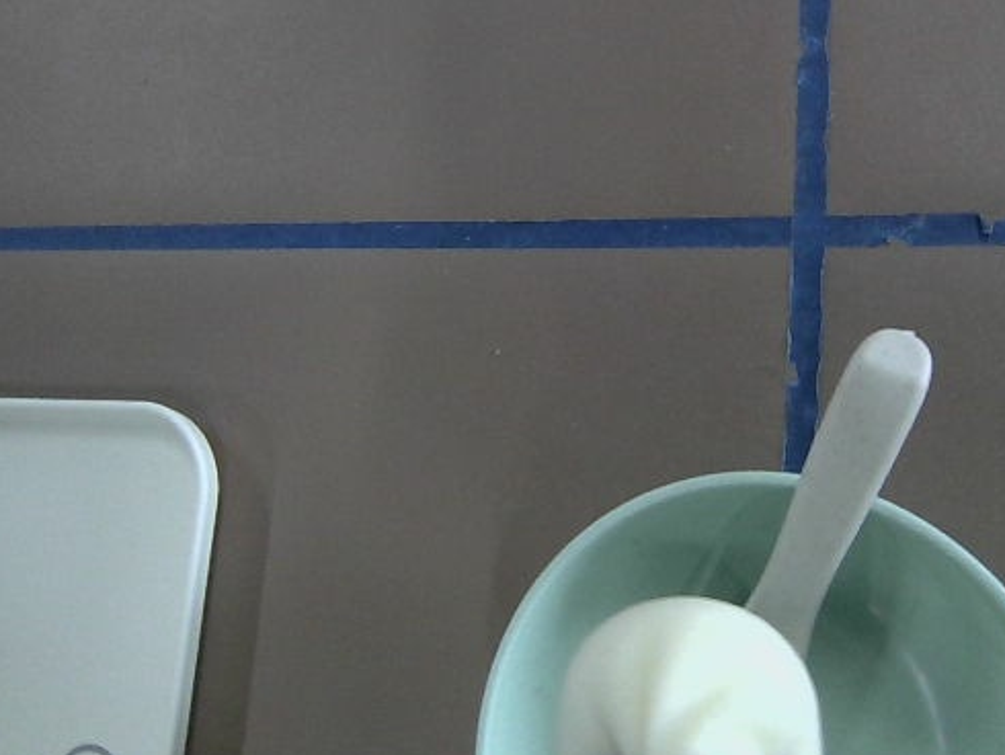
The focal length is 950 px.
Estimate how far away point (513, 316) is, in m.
0.314
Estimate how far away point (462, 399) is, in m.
0.313
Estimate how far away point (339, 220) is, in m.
0.343
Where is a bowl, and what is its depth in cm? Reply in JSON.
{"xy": [950, 708], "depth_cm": 23.4}
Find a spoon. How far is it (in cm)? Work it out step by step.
Pixel: (880, 390)
Edges: (802, 468), (873, 501)
Span in pixels = sqrt((873 - 802)^2 + (501 - 468)^2) = 78 px
Physical span ≈ 1.7 cm
Depth = focal length * physical span / span in pixels = 950 * 1.7 / 78 = 20.7 cm
